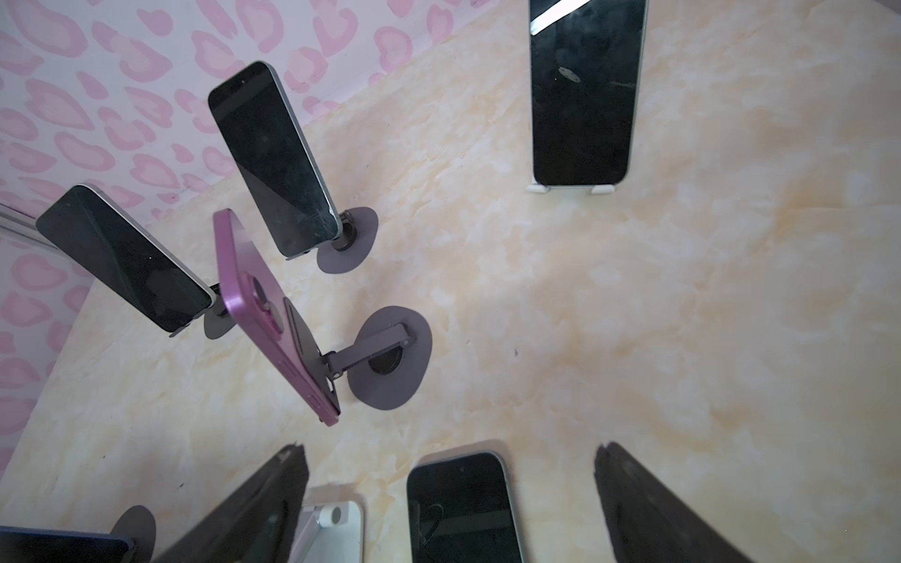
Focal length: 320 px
If this photo were printed as a transparency, would the purple phone appear on the right or left when viewed face-up? left
Suppose the purple phone gets flicked horizontally so it crosses the whole picture before leaving. Does it go left or right? right
